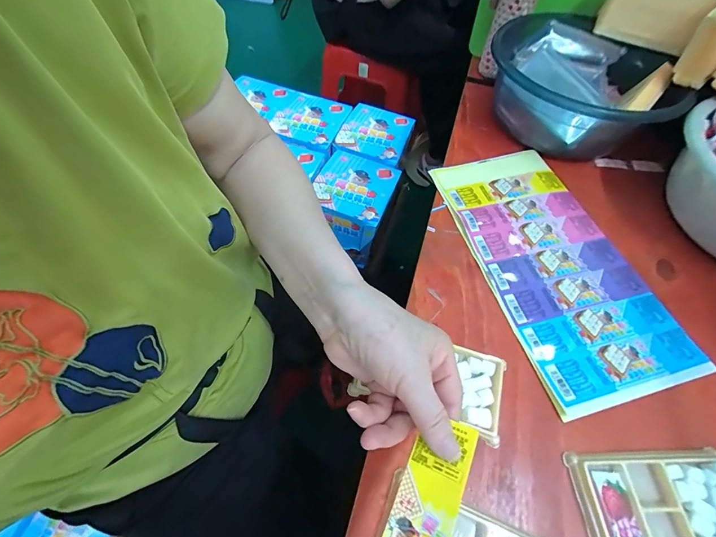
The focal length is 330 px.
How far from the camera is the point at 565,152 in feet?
1.575

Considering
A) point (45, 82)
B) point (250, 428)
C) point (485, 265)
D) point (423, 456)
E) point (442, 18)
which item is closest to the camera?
point (45, 82)

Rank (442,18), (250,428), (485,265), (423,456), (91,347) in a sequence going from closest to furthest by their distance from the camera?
1. (91,347)
2. (423,456)
3. (485,265)
4. (250,428)
5. (442,18)

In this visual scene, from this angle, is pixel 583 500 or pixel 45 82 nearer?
pixel 45 82

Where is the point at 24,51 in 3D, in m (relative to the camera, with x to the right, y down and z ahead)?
(-0.133, -0.087, 0.131)

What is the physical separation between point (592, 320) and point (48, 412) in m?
0.452

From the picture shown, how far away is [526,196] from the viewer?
1.384ft

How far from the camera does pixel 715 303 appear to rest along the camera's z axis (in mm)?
369

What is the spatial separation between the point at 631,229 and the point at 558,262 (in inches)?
5.61

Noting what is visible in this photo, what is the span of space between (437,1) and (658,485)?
1058mm

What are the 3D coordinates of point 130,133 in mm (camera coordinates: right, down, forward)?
(-127, -75, 182)

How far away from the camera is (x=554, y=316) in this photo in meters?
0.348

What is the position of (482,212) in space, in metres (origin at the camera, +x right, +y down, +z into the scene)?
(0.159, -0.071, 0.412)

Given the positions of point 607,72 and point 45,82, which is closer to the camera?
point 45,82

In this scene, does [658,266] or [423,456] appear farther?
[658,266]

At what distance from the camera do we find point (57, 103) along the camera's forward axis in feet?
0.473

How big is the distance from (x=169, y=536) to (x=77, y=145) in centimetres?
41.2

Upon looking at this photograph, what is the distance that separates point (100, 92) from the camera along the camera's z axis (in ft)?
0.540

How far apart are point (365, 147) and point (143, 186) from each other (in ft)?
1.856

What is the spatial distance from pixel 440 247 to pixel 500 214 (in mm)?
94

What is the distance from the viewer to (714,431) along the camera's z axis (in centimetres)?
29.4

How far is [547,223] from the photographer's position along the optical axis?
0.409m

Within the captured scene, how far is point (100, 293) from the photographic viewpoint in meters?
0.188
